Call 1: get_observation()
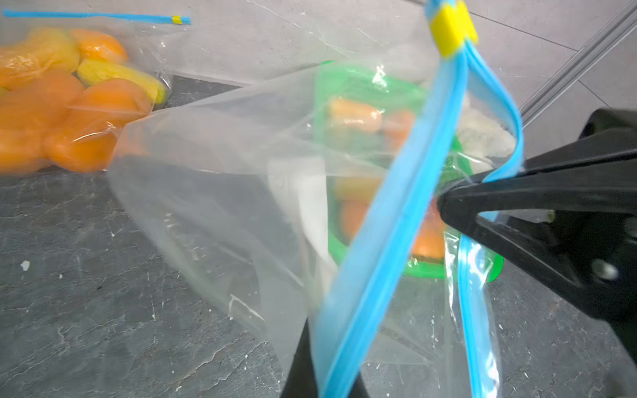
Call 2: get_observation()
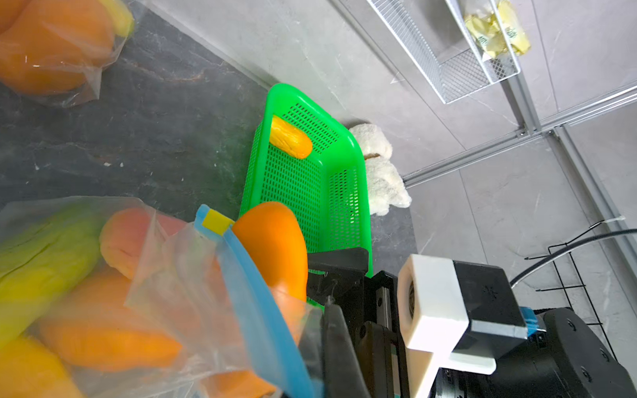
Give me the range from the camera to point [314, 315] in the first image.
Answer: around 89 mm
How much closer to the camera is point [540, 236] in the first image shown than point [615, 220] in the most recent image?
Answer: 477 mm
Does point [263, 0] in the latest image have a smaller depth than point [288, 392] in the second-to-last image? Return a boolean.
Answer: false
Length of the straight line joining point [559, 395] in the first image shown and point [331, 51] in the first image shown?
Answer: around 622 mm
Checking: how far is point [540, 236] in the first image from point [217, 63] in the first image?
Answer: around 547 mm
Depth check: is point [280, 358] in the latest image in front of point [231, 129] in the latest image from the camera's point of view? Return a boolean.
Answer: true
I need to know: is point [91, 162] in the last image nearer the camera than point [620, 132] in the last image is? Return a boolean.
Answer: true
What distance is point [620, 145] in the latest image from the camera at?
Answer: around 634 mm
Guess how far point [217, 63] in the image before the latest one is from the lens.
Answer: around 496 mm
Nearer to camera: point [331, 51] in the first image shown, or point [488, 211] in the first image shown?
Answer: point [488, 211] in the first image shown
